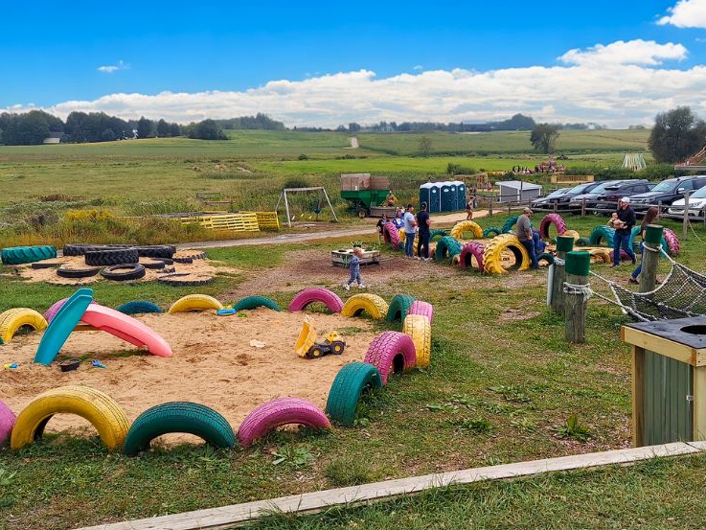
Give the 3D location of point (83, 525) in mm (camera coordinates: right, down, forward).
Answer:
(-1744, 1689, 4519)

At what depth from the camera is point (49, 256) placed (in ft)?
66.0

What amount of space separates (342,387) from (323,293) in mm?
5424

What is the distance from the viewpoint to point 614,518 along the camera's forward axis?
4.07m

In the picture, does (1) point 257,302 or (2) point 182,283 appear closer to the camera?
(1) point 257,302

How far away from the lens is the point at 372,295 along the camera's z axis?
1121 centimetres

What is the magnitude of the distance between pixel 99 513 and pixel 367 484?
181cm

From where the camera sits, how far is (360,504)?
4.26 meters

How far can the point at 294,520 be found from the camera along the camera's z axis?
413 centimetres

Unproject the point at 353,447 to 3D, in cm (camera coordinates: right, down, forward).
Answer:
(1, 156, 594)

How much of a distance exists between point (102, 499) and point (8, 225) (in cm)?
2715

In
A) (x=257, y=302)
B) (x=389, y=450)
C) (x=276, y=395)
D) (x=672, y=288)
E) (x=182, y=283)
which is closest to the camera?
(x=389, y=450)

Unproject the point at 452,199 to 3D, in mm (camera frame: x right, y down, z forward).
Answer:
(5381, -3516, 37601)

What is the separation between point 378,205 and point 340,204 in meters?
4.40

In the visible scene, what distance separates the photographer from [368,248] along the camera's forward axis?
20909 mm

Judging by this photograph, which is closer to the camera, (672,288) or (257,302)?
(672,288)

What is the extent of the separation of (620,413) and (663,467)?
226 centimetres

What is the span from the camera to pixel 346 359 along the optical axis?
348 inches

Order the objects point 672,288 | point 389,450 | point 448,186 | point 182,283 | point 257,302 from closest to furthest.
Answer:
point 389,450, point 672,288, point 257,302, point 182,283, point 448,186

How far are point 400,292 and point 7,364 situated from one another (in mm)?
7897

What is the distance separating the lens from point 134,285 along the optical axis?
53.4 ft

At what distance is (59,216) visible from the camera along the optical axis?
32.8m

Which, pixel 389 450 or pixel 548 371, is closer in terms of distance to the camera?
pixel 389 450
